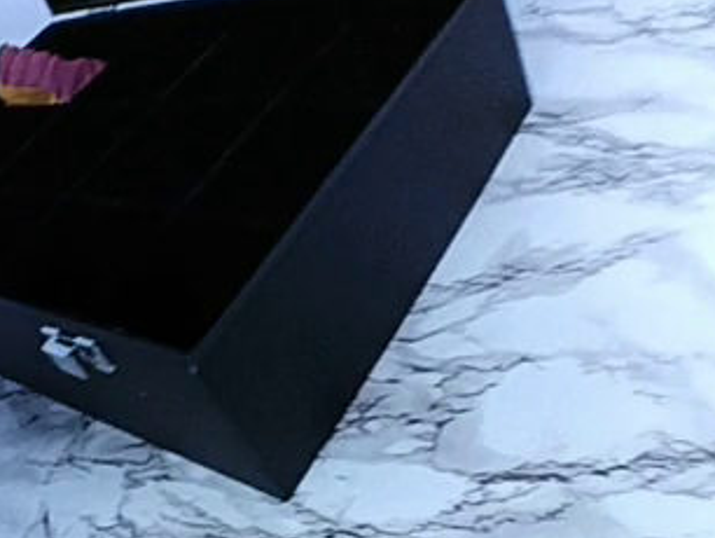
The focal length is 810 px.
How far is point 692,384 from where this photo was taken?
262 mm

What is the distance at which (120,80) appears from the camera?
0.48 meters

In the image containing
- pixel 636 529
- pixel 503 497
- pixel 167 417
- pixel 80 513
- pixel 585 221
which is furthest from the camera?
pixel 585 221

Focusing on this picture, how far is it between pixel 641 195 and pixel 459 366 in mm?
115

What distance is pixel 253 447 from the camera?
0.26 metres

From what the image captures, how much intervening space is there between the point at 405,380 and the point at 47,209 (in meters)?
0.23

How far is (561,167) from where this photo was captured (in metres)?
0.37

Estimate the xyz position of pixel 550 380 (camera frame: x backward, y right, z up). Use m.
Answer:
(-0.283, 0.070, -0.038)

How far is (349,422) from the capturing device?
298 millimetres

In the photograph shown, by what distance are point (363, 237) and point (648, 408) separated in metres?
0.12

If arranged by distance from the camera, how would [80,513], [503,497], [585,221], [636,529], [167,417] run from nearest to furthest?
[636,529], [503,497], [167,417], [80,513], [585,221]

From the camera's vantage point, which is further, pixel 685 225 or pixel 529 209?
pixel 529 209

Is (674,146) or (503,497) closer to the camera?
(503,497)

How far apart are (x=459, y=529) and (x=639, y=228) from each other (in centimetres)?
15.0

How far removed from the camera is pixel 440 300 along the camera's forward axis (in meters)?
0.33

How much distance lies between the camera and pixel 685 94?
377mm

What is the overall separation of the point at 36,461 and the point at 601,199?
0.28 meters

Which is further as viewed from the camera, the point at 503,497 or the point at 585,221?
the point at 585,221

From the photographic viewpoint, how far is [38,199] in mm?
424

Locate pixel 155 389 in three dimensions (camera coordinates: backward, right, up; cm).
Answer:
(-26.3, -6.8, -4.0)

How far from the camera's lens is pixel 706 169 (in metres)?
0.34

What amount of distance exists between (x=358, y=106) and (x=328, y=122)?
0.064 feet

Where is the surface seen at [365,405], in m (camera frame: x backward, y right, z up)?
(-0.302, 0.003, -0.051)
